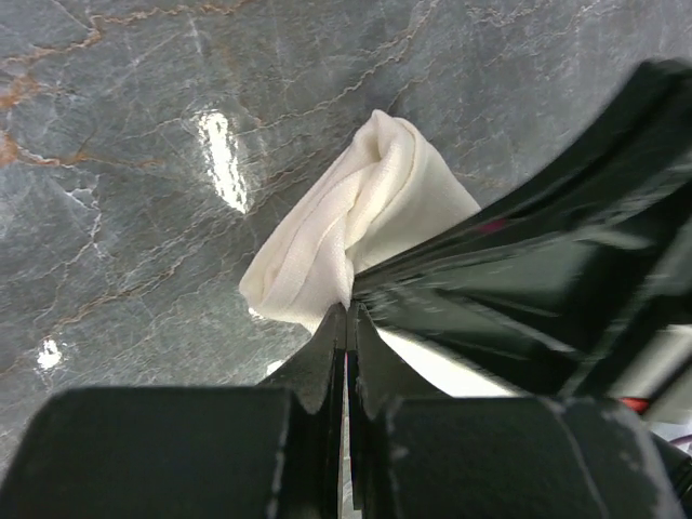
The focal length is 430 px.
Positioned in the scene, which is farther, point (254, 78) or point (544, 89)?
point (544, 89)

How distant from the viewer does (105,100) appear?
0.381 feet

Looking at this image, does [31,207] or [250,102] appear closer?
[31,207]

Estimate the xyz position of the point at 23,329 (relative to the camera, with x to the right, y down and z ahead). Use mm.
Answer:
(-99, 20, 126)

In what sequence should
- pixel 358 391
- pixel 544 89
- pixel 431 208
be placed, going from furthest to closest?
pixel 544 89, pixel 431 208, pixel 358 391

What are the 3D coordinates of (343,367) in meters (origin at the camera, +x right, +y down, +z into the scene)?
(-0.002, 0.023, 0.094)

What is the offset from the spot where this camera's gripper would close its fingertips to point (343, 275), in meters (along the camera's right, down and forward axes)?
(-0.001, -0.014, -0.010)

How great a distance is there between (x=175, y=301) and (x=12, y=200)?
0.055 meters

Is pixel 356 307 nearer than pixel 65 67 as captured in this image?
No

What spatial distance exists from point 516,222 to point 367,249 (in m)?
0.050

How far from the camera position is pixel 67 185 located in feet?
0.390

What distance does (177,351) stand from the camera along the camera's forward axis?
155 mm

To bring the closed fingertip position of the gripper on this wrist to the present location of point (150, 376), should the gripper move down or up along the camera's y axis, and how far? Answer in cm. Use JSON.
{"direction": "down", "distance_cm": 2.3}

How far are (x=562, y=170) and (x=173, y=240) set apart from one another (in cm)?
12.6

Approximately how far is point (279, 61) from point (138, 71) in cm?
4.3

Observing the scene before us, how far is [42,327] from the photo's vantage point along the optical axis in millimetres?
129

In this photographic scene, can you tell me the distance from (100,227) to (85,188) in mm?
12

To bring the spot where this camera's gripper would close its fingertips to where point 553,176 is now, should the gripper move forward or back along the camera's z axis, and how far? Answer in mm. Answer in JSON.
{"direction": "back", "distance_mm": 18}

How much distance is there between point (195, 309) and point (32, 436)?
0.124 metres

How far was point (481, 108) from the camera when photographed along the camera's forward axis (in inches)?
7.45

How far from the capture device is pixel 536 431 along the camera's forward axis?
0.032m

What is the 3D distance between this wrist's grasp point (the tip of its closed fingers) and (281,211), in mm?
45

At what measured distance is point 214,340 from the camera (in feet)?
0.529

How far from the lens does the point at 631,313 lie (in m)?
0.116

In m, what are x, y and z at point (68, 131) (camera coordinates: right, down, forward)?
(-0.077, -0.035, 0.114)

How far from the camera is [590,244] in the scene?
0.385 feet

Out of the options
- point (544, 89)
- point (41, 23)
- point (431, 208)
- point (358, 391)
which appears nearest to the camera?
point (358, 391)
